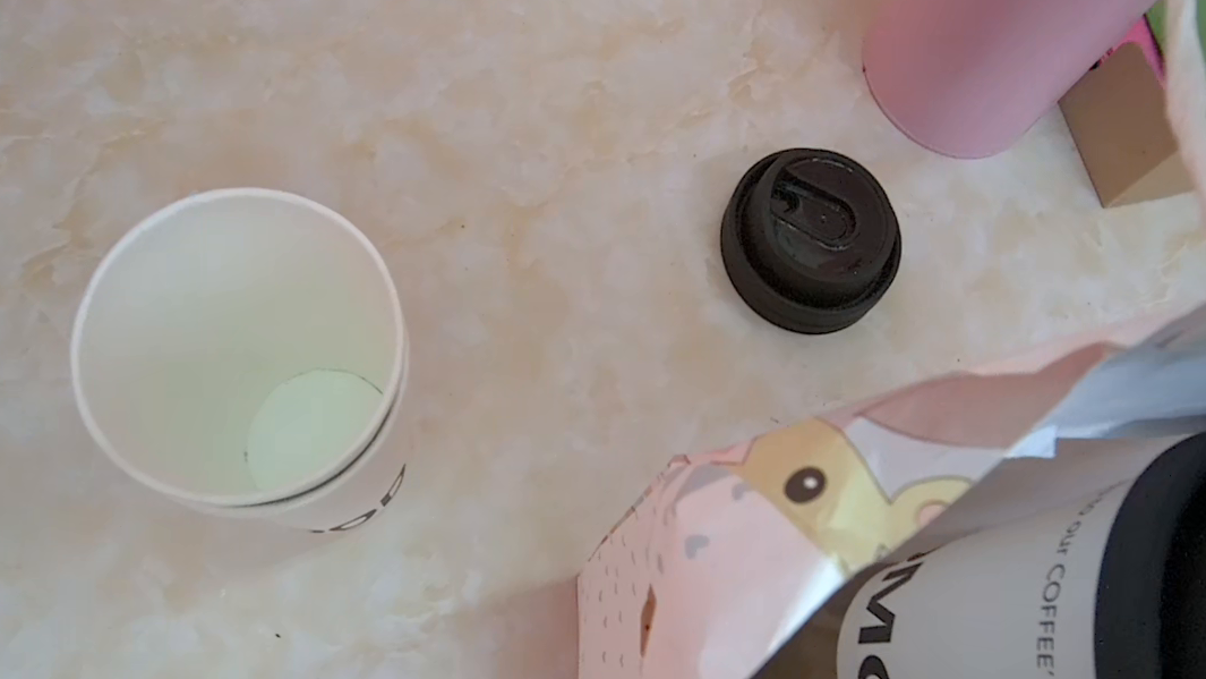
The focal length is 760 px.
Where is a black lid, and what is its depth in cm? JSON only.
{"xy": [807, 222], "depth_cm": 36.7}
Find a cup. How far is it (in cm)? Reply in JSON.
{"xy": [203, 283], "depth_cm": 24.4}
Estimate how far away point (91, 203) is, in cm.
34.6
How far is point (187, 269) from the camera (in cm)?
23.6
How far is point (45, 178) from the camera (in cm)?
34.6
